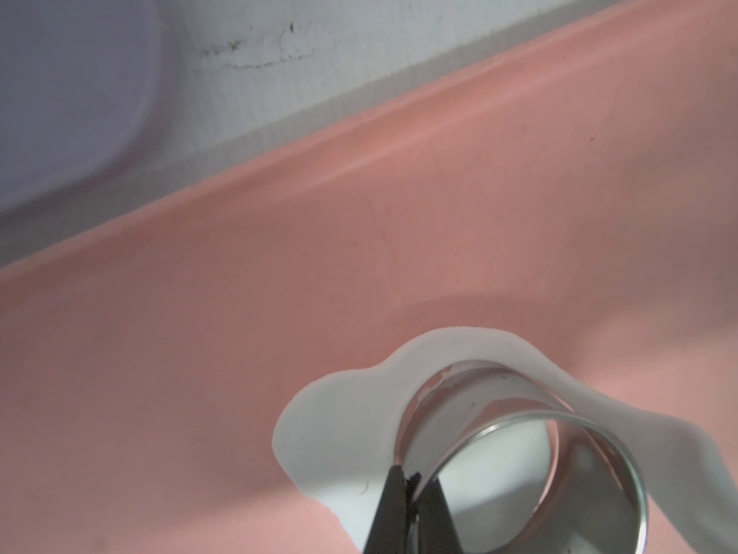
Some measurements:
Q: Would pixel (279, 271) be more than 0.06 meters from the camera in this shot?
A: yep
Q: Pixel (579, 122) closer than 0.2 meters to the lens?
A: yep
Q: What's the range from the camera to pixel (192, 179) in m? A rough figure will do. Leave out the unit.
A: 0.10
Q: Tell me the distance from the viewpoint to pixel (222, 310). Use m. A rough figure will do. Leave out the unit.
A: 0.10
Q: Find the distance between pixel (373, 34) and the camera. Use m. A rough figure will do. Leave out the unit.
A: 0.10
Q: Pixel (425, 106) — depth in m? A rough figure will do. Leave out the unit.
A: 0.10
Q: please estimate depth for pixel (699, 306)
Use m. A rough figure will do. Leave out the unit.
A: 0.12
